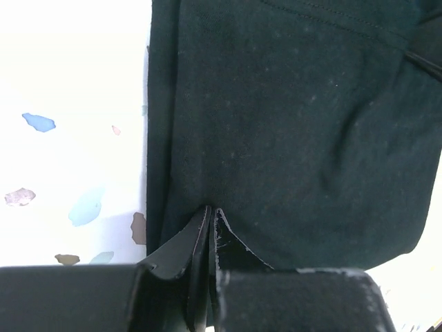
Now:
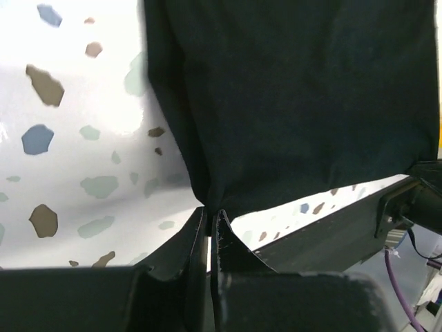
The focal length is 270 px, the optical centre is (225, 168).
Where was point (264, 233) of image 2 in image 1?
out of view
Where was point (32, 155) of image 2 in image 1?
out of view
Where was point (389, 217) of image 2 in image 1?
out of view
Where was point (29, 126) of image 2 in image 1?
out of view
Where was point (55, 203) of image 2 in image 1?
out of view
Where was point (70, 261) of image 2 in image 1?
out of view
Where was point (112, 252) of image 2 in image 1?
out of view
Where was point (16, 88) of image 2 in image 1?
out of view
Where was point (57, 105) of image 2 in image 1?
out of view
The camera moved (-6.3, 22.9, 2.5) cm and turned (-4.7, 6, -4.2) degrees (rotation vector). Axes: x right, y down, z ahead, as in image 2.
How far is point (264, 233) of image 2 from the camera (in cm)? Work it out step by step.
Match in image 1: out of view, so can't triangulate
Estimated depth ≈ 26.0 cm
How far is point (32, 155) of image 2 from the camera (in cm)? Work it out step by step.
Match in image 1: out of view, so can't triangulate
Estimated depth ≈ 13.1 cm
